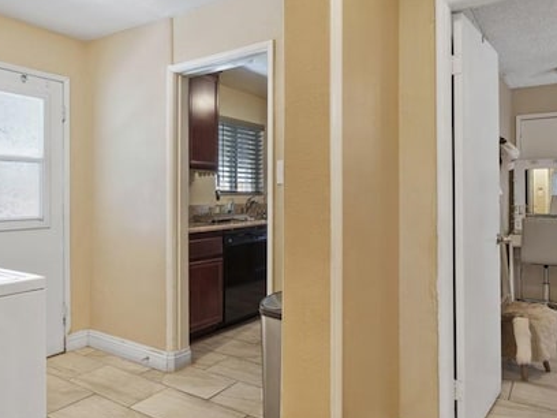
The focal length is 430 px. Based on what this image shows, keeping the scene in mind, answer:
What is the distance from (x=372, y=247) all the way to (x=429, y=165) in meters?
0.52

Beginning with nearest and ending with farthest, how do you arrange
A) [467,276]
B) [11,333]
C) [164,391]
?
[11,333]
[467,276]
[164,391]

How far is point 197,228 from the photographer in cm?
349

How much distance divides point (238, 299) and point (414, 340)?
2189 mm

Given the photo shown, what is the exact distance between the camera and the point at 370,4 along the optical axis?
5.77 ft

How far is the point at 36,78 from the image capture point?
123 inches

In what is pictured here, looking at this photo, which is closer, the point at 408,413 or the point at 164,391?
the point at 408,413

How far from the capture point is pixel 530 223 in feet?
13.4

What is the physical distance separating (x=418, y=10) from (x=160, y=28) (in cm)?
186

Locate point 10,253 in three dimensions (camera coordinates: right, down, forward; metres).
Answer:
(-1.91, 0.31, 3.00)

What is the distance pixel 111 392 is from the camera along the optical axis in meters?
2.66

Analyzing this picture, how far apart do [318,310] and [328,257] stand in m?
0.19

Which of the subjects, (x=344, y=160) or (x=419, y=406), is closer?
(x=344, y=160)

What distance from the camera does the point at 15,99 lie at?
9.92 ft

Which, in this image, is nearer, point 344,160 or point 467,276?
point 344,160

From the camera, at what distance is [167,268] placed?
9.87ft

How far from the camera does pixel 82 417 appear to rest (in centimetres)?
236

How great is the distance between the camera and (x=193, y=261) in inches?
137

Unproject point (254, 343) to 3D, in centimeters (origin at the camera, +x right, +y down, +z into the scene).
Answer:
(-20, 112, 360)

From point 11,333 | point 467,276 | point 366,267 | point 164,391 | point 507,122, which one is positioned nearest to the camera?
point 11,333

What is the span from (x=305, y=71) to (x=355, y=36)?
0.92 feet

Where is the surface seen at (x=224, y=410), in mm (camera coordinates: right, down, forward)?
(-310, 1147, 2461)

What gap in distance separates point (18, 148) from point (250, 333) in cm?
239
